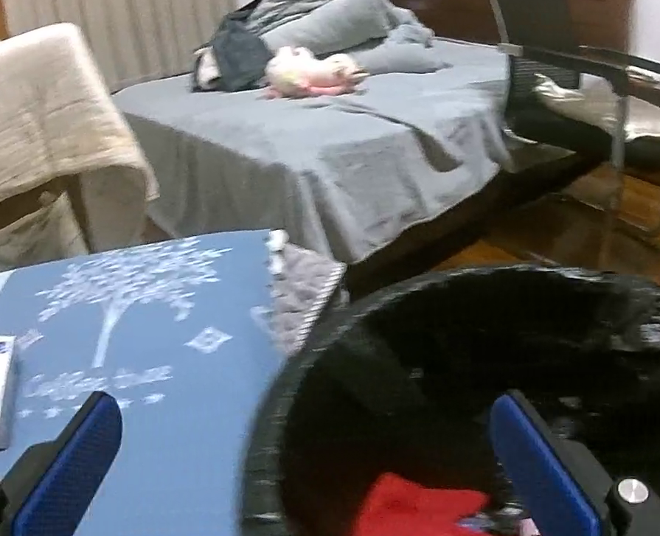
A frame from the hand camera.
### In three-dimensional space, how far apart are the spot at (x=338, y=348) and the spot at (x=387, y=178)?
about 75.9 cm

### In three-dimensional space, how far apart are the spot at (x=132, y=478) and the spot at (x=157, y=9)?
about 282.5 cm

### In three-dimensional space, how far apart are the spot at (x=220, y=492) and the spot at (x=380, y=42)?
about 169.6 cm

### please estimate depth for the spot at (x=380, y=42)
about 157.7 cm

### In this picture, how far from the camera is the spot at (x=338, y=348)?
about 30.8 cm

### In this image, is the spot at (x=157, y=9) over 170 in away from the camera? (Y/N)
N

